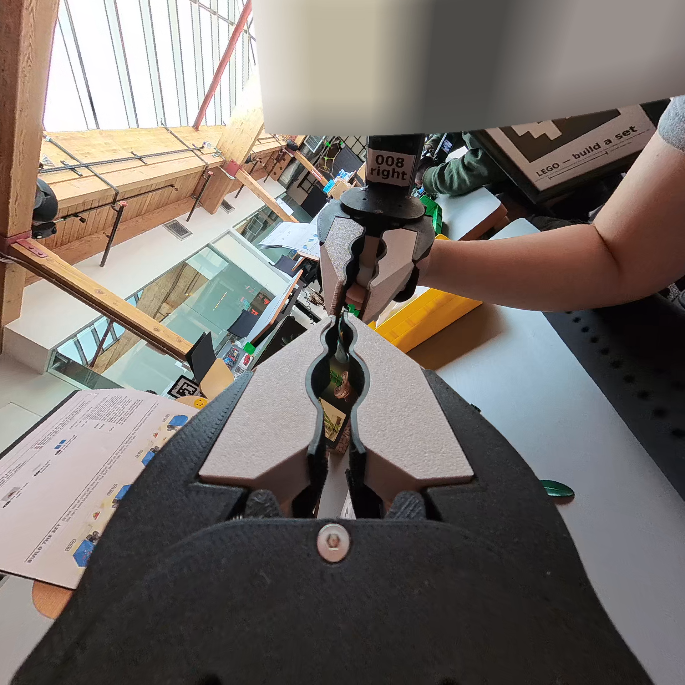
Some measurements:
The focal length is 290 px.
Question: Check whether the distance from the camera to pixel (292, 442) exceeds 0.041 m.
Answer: yes

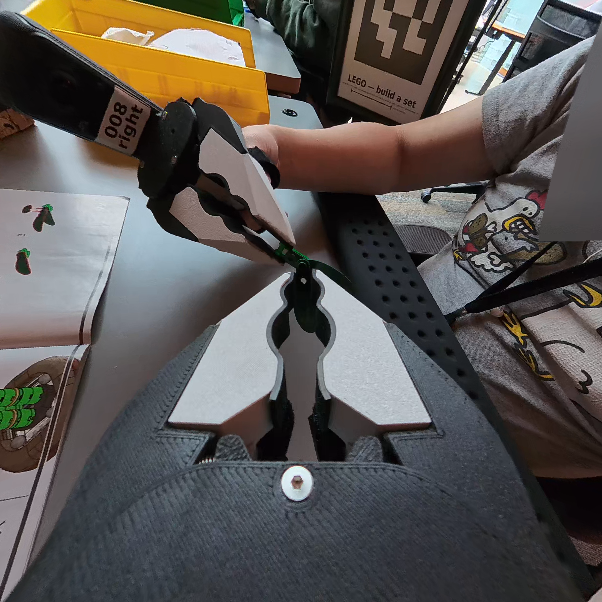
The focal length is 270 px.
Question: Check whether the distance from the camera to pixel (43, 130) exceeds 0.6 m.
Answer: no

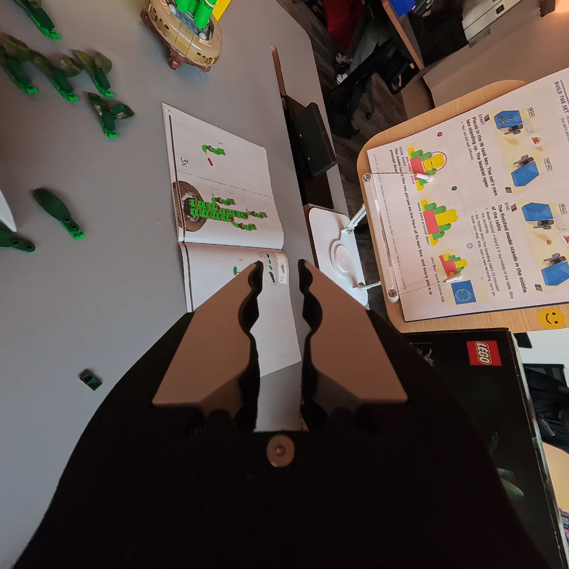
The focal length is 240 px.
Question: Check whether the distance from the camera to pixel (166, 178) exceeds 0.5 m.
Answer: no

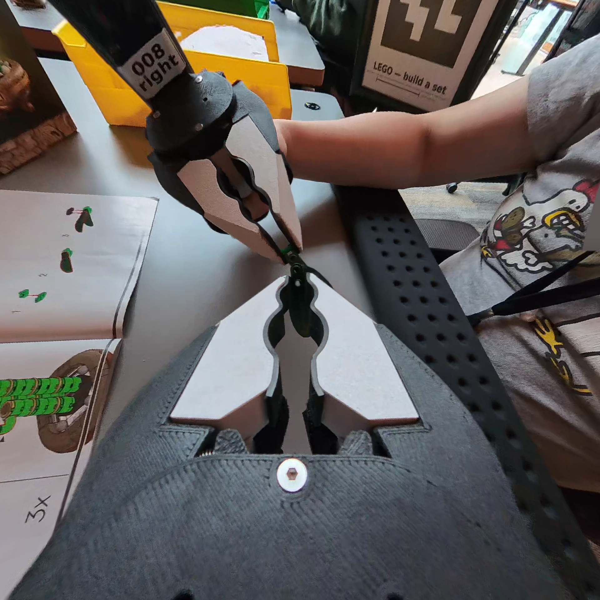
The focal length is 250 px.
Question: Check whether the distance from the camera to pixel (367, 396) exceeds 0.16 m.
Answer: no

